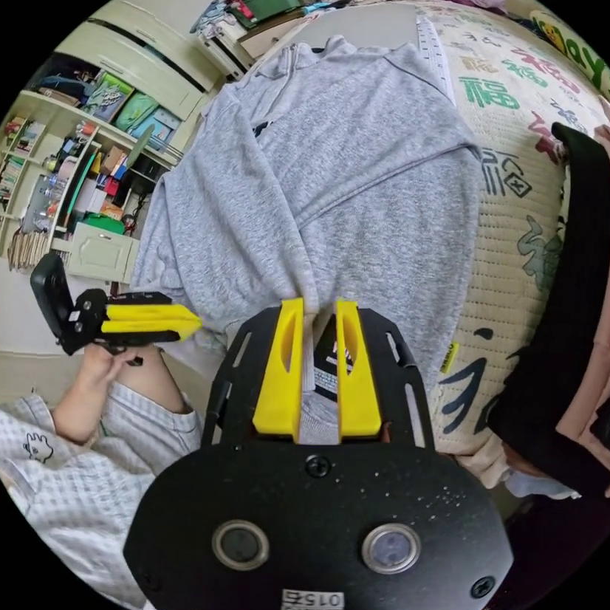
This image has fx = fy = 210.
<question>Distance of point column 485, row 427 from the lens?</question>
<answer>12.1 cm</answer>
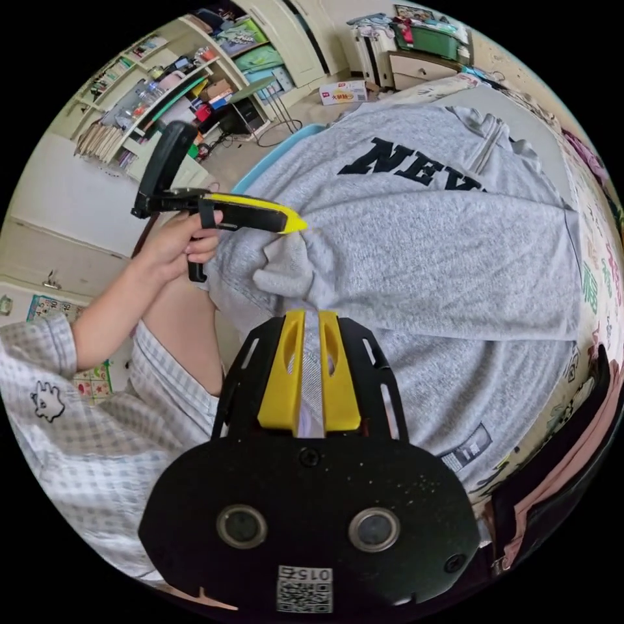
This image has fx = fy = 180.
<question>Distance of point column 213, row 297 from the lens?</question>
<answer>29.6 cm</answer>
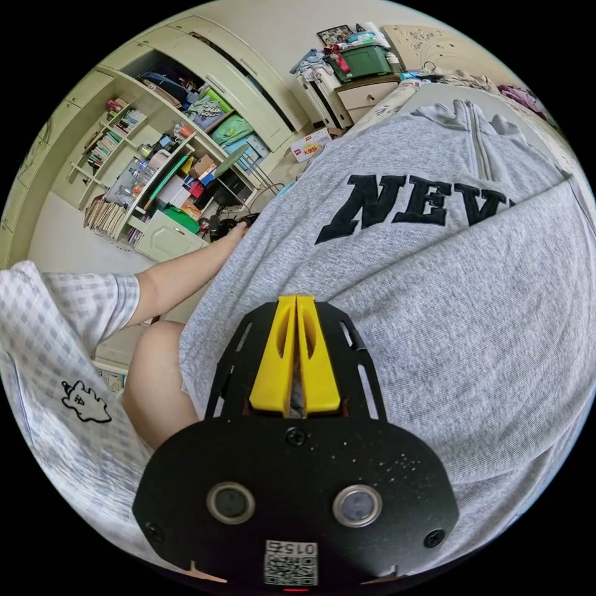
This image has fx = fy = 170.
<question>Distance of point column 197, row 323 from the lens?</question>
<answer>24.6 cm</answer>
